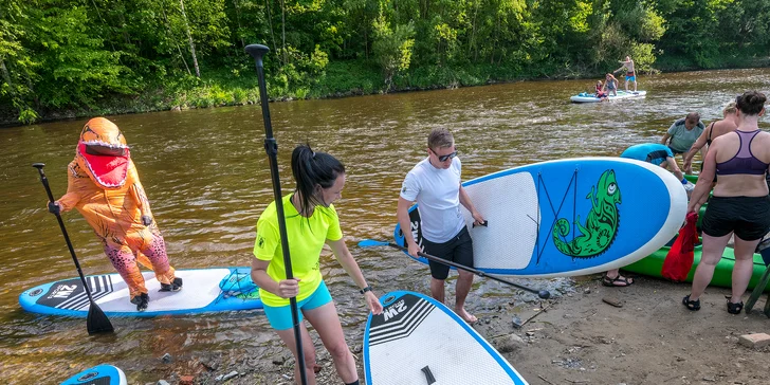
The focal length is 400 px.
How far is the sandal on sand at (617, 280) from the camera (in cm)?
436.3
